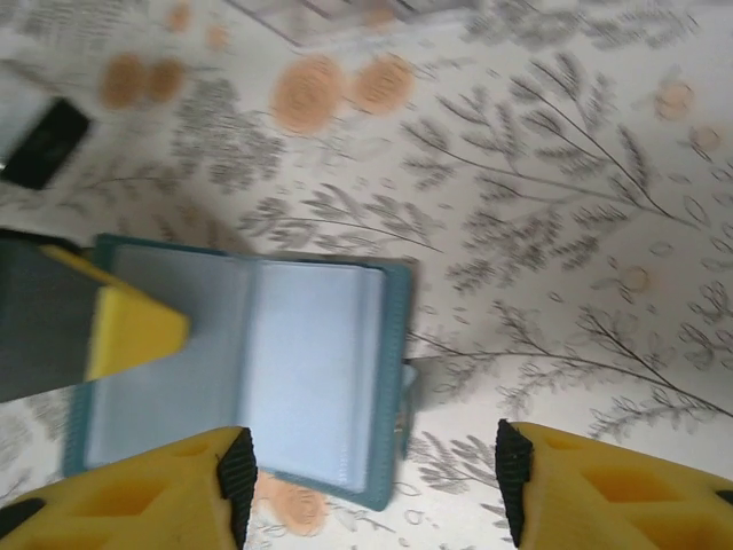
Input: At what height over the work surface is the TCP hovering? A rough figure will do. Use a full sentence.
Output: The tool tip's height over the work surface is 10 cm.
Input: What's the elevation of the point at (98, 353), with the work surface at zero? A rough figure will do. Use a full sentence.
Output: Measured up from the work surface, the point at (98, 353) is at 8 cm.
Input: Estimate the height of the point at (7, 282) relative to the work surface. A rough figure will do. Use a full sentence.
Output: Measured up from the work surface, the point at (7, 282) is at 10 cm.
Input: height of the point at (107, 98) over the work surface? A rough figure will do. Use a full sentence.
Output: The point at (107, 98) is 0 cm above the work surface.
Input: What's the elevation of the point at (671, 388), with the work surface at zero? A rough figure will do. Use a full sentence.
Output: The point at (671, 388) is 0 cm above the work surface.
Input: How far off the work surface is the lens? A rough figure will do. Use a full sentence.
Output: The camera is 19 cm above the work surface.
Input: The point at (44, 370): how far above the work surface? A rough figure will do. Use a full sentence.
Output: Measured up from the work surface, the point at (44, 370) is at 9 cm.
